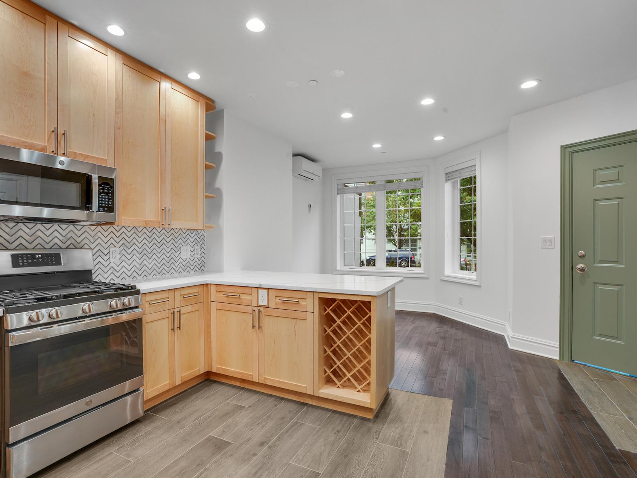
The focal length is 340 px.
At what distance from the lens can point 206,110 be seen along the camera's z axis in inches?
135

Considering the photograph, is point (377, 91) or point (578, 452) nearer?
point (578, 452)

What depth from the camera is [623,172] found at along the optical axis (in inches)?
128

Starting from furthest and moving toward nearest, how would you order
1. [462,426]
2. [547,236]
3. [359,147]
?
[359,147], [547,236], [462,426]

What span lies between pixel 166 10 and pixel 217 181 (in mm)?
1719

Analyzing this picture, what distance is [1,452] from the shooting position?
5.29 feet

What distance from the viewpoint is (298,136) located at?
4.56 meters

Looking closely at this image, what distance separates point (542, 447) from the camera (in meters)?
2.09

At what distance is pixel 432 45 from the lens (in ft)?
8.13

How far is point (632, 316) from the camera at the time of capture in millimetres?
3207

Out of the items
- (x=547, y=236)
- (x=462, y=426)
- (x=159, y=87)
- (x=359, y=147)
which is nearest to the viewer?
(x=462, y=426)

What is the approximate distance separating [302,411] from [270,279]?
41.6 inches

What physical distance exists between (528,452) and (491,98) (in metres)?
3.02

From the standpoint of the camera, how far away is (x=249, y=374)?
2747mm

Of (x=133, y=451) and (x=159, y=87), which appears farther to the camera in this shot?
(x=159, y=87)

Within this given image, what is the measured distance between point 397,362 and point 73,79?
354 cm

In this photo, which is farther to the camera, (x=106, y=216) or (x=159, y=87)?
(x=159, y=87)

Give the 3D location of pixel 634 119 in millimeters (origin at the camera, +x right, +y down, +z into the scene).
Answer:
(2799, -1057, 3139)

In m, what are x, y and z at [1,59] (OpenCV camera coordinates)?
(-1.74, -0.99, 1.83)

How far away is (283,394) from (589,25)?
10.9 ft

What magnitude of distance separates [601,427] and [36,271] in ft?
12.6

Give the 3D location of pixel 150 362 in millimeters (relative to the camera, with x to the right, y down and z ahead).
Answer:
(-1192, 877, 2393)

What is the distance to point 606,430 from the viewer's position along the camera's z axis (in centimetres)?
228
